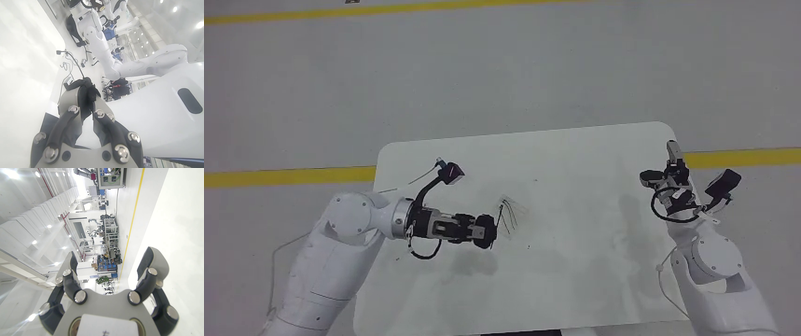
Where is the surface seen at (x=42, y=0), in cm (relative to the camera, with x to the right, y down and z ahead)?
(-99.6, -138.5, 150.8)

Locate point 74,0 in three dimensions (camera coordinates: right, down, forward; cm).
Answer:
(-9.9, -28.7, 32.8)

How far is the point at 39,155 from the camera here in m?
0.055

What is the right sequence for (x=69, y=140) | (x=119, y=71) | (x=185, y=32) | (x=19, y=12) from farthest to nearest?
(x=185, y=32) → (x=119, y=71) → (x=19, y=12) → (x=69, y=140)

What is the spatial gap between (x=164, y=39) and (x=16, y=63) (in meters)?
6.488

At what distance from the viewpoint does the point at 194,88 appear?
27.1 cm

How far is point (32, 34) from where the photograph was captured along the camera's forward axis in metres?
0.398

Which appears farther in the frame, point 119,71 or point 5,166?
point 119,71

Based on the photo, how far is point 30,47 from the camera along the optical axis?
0.373 meters

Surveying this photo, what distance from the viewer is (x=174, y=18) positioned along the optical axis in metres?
4.978

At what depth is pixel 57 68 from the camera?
1.702 feet

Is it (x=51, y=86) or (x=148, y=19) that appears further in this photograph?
(x=148, y=19)

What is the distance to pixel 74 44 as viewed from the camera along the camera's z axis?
2.391 m

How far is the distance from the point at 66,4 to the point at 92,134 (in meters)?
3.098

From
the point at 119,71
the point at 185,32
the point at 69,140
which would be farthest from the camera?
the point at 185,32

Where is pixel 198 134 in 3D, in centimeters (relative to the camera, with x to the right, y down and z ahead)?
(21.0, 11.3, 23.3)

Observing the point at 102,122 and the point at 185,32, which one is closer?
the point at 102,122

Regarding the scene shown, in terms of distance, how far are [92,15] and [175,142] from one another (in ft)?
1.575

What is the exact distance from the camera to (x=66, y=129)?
2.64 inches

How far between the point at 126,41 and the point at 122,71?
5.990 m

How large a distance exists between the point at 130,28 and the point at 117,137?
680.7 cm

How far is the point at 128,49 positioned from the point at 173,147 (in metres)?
6.086

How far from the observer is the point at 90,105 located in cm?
11.0
